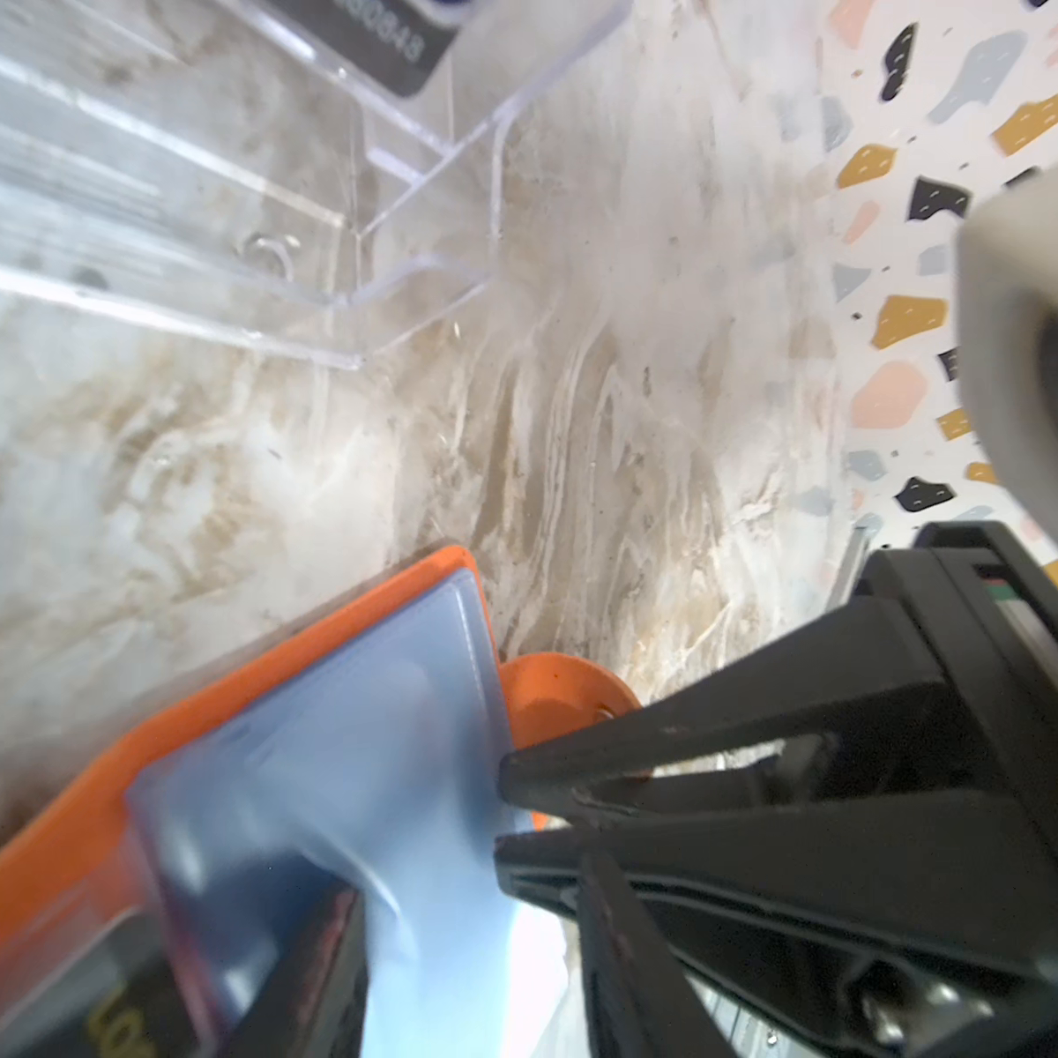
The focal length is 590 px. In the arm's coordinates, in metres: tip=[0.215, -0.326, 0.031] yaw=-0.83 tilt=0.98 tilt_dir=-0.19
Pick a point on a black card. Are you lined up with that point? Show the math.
Black card: at (381, 34)
Where the gripper would land if it went straight down: (401, 872)
Error right in the image ≈ -0.028 m
Error up in the image ≈ 0.108 m
Image right, in the arm's axes = (cos(yaw), sin(yaw)) = (cos(-0.83), sin(-0.83)) = (0.675, -0.738)
Image up, in the arm's axes = (-sin(yaw), cos(yaw)) = (0.738, 0.675)
Move = error right × image right + error up × image up = -0.028 × (0.675, -0.738) + 0.108 × (0.738, 0.675) = (0.061, 0.094) m
New position = tip + move = (0.215, -0.326) + (0.061, 0.094) = (0.276, -0.232) m
Length of the move = √(0.061² + 0.094²) = 0.112 m
Lined up (within 0.02 m)? 0.112 ≥ 0.02, so no
